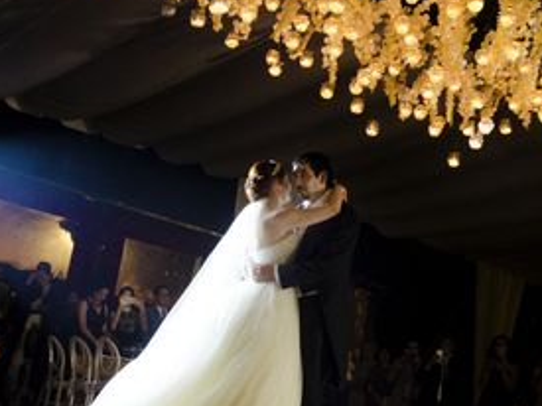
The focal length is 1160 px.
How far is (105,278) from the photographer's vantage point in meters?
12.8

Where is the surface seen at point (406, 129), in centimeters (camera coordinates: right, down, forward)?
(118, -64, 1002)

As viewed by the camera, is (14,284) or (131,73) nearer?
(131,73)

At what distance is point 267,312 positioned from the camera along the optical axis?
5.10 m

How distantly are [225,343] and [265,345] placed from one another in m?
0.17

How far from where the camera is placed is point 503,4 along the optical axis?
6.61 m

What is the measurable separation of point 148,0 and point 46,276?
3707 mm

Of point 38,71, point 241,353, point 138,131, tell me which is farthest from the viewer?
point 138,131

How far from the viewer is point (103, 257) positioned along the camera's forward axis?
12719 mm

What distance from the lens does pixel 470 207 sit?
1187 centimetres

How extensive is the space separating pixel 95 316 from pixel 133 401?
5.77 meters

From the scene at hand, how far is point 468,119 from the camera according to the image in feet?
25.3

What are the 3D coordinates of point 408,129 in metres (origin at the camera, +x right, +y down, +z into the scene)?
(1.19, -0.64, 10.02)

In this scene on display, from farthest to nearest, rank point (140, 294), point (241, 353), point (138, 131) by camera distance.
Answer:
point (140, 294) → point (138, 131) → point (241, 353)

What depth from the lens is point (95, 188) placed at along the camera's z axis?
40.1 ft

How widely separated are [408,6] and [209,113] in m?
2.86

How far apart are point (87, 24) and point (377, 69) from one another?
2.20 metres

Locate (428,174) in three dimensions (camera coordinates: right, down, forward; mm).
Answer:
(1507, -273, 11065)

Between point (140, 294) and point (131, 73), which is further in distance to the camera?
point (140, 294)

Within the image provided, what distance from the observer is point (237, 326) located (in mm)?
5071

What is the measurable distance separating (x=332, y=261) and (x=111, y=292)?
25.2 feet

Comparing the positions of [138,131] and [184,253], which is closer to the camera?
[138,131]

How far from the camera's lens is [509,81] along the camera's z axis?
25.7ft
